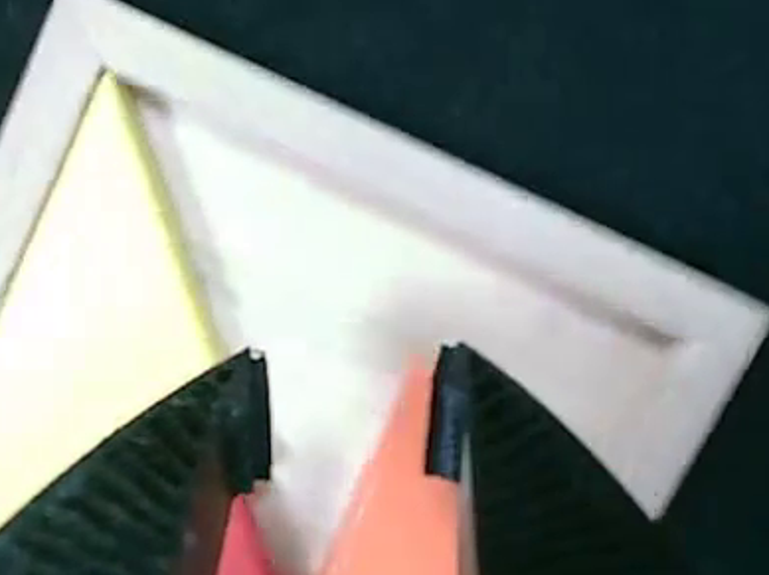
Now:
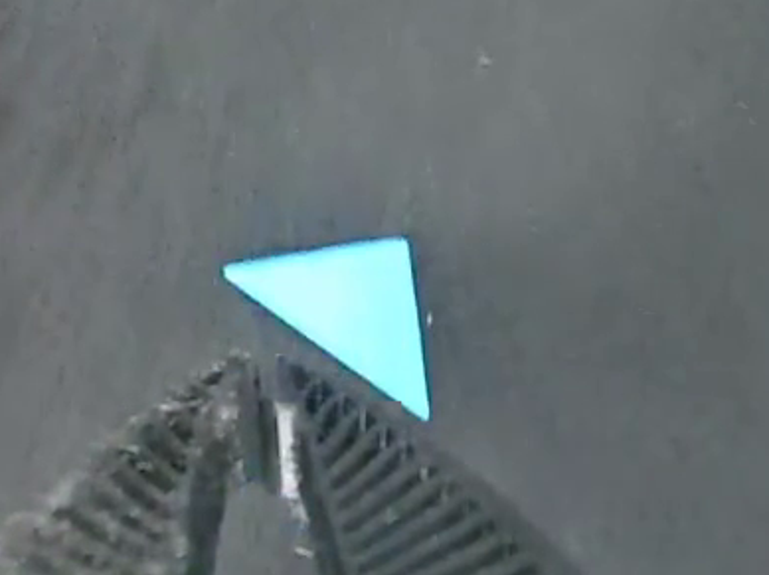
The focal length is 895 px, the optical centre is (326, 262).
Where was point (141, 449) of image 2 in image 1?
on the gripper
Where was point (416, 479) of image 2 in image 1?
on the gripper
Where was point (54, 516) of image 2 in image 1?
on the gripper
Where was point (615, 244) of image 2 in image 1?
out of view
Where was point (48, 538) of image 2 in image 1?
on the gripper
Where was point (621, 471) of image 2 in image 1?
out of view
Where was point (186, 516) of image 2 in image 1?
on the gripper
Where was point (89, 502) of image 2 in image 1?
on the gripper
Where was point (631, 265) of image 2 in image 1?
out of view
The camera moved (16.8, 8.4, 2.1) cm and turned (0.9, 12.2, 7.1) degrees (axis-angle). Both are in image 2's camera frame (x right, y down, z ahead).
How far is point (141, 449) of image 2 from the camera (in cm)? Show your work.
Same point in image 1: it moves with the camera, so can't triangulate
Depth by eye: about 10.6 cm
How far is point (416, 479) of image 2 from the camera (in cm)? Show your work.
Same point in image 1: it moves with the camera, so can't triangulate
Depth by eye: about 10.3 cm
